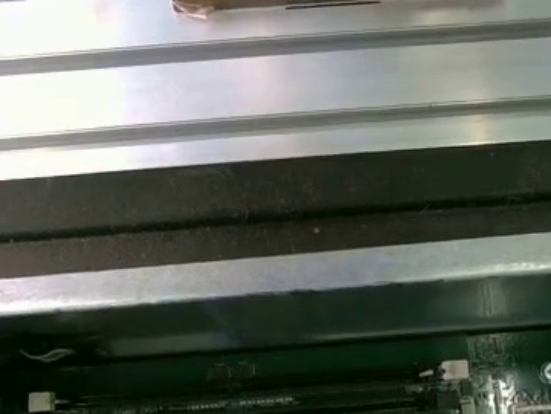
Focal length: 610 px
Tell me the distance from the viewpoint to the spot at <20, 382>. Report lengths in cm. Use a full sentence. Looking through the camera, the spot at <20, 382> is about 22.1 cm away.
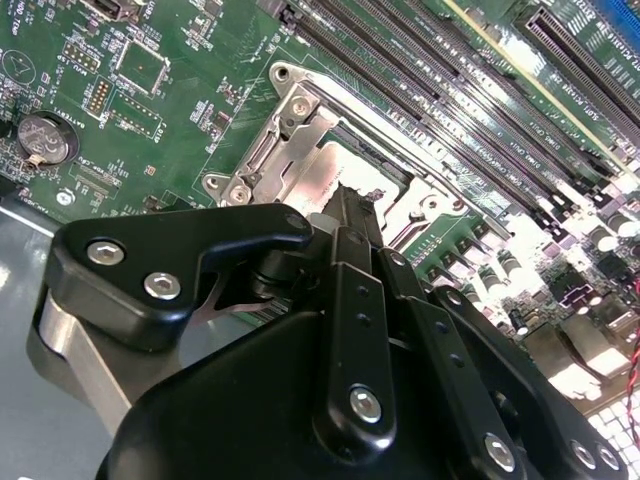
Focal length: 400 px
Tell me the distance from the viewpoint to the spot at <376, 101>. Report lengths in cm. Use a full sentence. Looking through the camera, the spot at <376, 101> is about 15.4 cm away.
